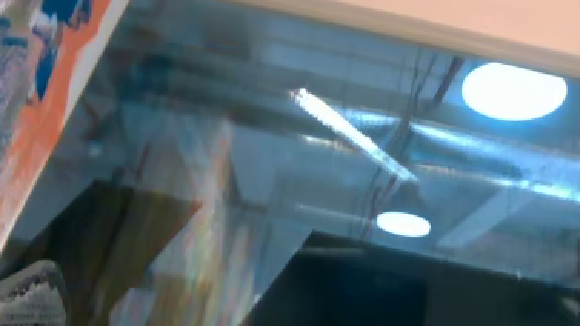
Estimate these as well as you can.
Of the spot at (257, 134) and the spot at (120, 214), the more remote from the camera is the spot at (257, 134).
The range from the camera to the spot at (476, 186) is 5 ft.
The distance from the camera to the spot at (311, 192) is 5 ft.
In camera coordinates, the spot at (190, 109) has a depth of 5 ft.
